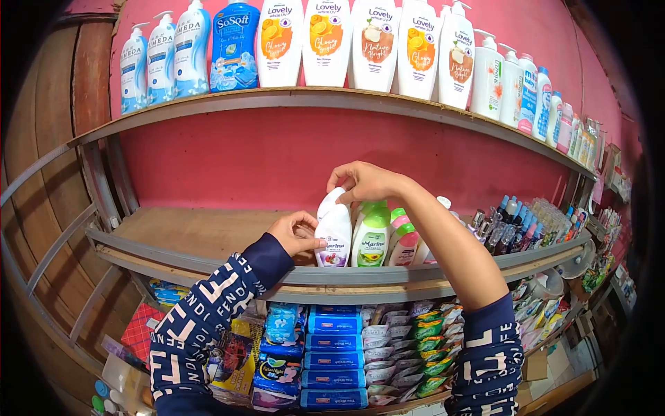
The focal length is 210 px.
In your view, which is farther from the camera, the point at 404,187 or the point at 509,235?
the point at 509,235

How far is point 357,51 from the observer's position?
28.1 centimetres

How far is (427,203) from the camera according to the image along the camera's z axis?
0.258m

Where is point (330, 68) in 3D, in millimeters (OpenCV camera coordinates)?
(11, -231, 298)

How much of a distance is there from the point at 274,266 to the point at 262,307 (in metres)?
0.548

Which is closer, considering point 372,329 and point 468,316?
point 468,316

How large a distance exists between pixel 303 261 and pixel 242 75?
0.415 m

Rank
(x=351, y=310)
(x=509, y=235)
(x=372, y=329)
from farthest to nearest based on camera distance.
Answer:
(x=351, y=310) → (x=372, y=329) → (x=509, y=235)

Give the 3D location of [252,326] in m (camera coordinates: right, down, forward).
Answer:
(-0.270, 0.451, 0.679)

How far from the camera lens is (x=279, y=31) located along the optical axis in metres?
0.259

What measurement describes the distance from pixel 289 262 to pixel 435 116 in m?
0.355

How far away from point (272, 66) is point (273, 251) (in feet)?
1.000

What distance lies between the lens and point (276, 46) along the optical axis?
0.275 m

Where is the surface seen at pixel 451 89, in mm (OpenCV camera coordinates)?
(237, -221, 297)

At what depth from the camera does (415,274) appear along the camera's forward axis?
1.214 ft

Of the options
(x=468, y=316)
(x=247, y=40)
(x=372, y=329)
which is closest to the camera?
(x=468, y=316)

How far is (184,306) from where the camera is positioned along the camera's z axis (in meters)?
0.217

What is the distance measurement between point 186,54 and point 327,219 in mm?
434

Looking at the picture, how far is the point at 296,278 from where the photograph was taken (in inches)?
14.17

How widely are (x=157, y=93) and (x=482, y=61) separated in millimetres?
694

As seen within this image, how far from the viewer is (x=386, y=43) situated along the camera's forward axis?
26.8 cm

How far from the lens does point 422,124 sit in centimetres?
52.2

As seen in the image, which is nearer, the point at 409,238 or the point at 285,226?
the point at 285,226
